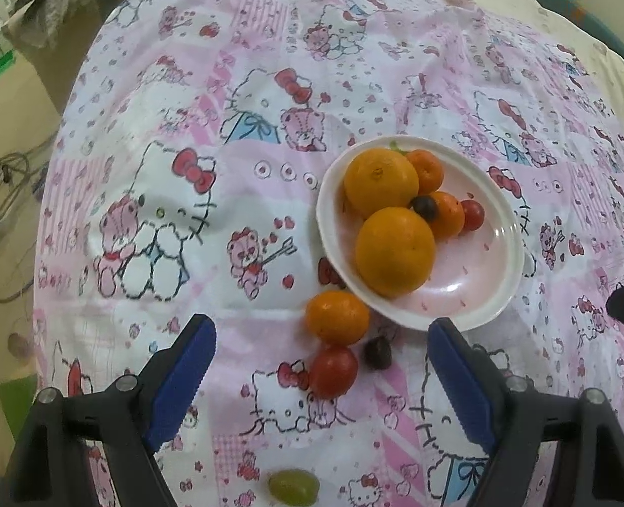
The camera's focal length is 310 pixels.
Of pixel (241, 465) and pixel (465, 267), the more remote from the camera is pixel (465, 267).
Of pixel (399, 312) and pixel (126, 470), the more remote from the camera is pixel (399, 312).
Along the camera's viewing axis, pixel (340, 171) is 266 millimeters out.
